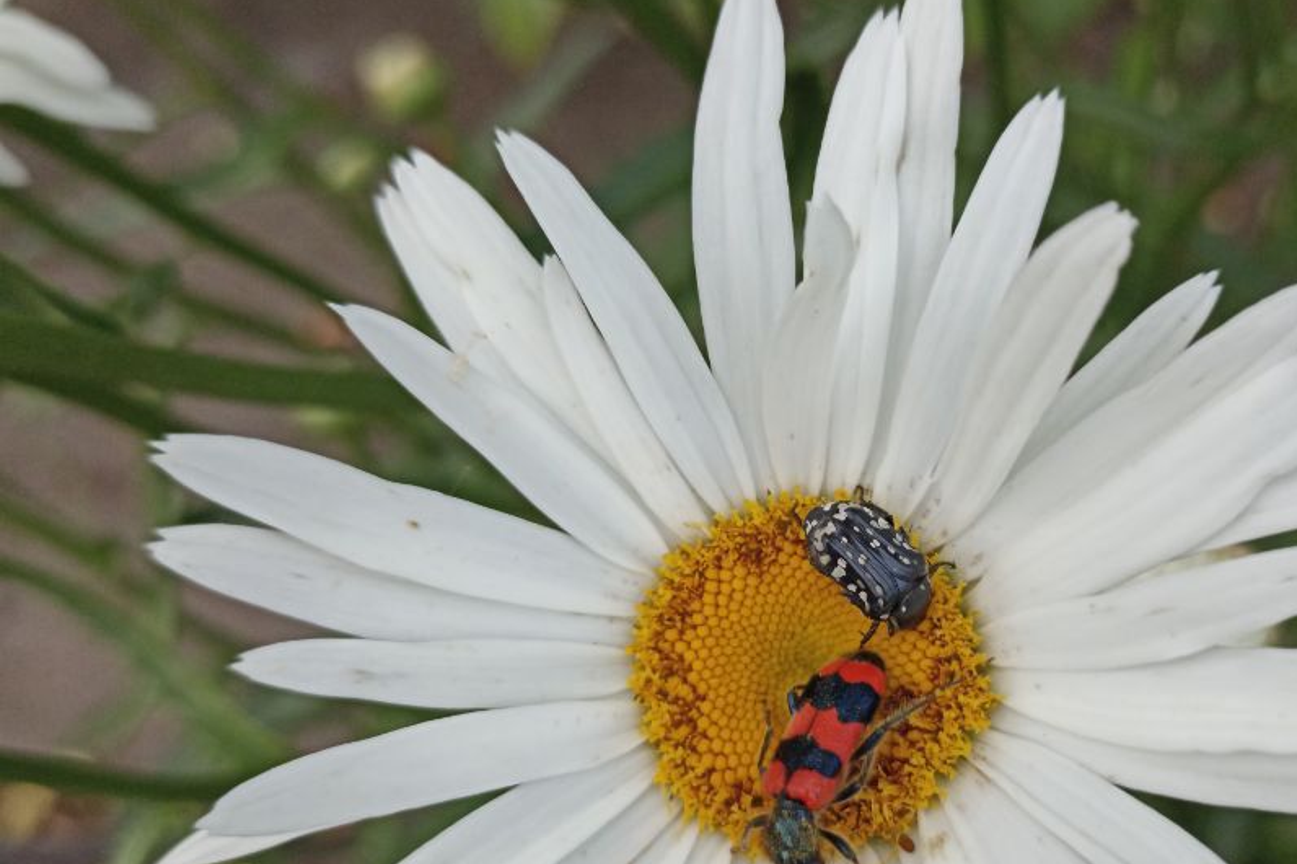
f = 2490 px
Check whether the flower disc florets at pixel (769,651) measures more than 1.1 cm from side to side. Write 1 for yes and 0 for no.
1
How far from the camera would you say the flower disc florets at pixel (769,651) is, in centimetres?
16.1 cm.
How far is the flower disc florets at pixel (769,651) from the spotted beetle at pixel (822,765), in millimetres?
13 mm.
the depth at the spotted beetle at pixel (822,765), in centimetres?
15.0 cm.
